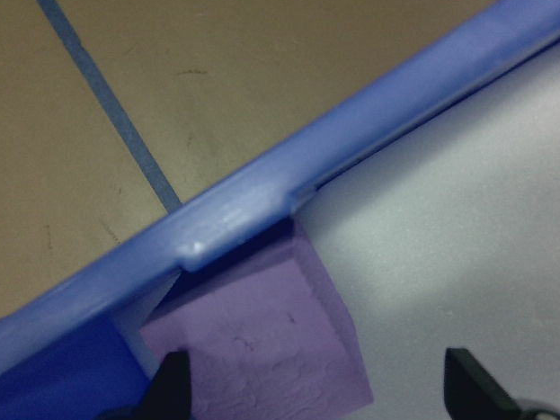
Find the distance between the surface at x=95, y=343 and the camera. The range from the camera to the surface at x=95, y=343 is 19.7 cm.
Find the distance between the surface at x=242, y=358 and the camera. The range from the camera to the surface at x=242, y=358 is 13.8 cm.
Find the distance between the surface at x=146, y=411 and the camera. The range from the camera to the surface at x=146, y=411 is 10.8 cm.
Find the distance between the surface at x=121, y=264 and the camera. The range from the camera to the surface at x=121, y=264 is 9.8 cm.
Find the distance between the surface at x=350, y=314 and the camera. The range from the camera to the surface at x=350, y=314 is 19.9 cm.
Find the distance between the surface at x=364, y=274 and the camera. The range from the camera to the surface at x=364, y=274 is 19.8 cm.
